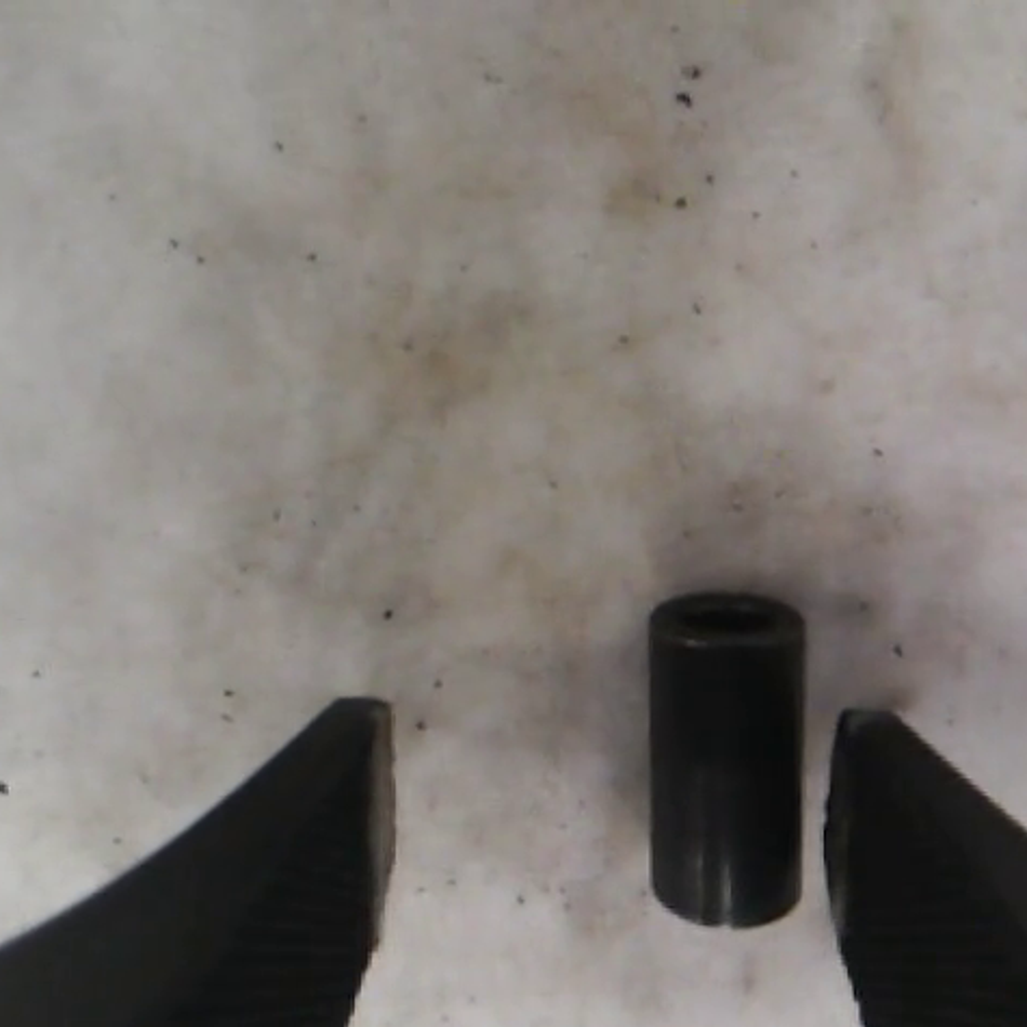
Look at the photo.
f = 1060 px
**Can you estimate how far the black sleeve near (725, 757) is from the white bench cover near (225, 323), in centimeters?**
7.5cm

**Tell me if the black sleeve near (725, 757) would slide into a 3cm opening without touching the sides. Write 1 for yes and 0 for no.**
1

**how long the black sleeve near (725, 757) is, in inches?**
1.5in

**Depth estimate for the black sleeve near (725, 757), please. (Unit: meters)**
0.119m

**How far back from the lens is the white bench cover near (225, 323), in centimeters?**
12.3cm

